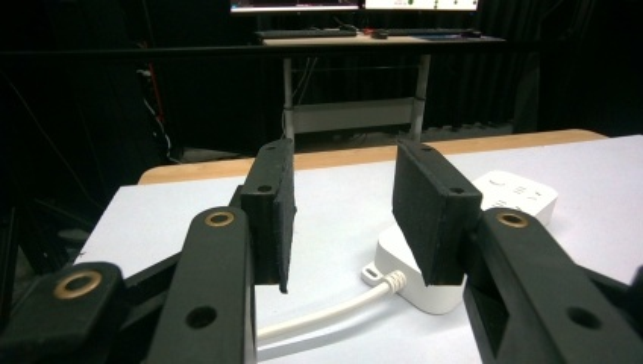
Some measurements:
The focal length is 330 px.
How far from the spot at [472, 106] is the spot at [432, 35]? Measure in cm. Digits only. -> 136.2
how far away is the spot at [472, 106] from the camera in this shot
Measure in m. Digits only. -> 2.672
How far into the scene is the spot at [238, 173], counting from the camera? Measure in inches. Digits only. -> 18.0
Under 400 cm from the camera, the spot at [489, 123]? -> yep
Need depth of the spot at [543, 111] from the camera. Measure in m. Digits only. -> 1.421
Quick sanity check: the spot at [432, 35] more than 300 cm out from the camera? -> nope
